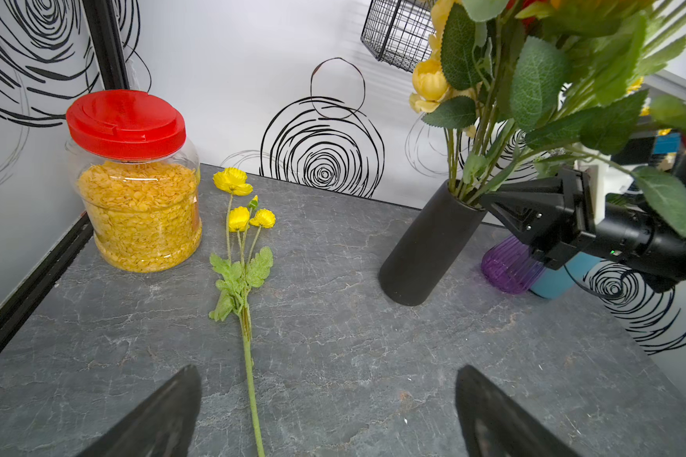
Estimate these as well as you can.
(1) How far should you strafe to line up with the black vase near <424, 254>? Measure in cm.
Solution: 15cm to the right
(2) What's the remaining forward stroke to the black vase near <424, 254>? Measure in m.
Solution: 0.28m
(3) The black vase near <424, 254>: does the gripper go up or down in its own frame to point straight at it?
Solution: down
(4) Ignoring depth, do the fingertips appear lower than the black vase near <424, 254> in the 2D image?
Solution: yes
